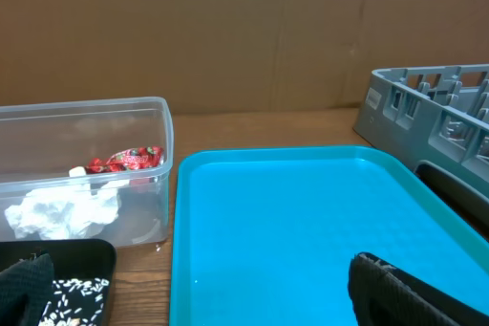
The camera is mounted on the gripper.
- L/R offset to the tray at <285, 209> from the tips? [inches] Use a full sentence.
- Lining my fingers up with the tray at <285, 209> takes a sideways move of 3.8 in right.
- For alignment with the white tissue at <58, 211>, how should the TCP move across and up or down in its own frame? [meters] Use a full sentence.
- To line the gripper up with the white tissue at <58, 211> in its own frame, it should move 0.129 m left and 0.096 m down.
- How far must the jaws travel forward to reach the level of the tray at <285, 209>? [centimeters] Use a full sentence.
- The tray at <285, 209> lies ahead of the gripper tips, along the gripper axis, by 22.9 cm.
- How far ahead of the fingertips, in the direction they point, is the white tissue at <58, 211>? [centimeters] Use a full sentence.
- The axial distance from the jaws to the white tissue at <58, 211> is 15.7 cm.
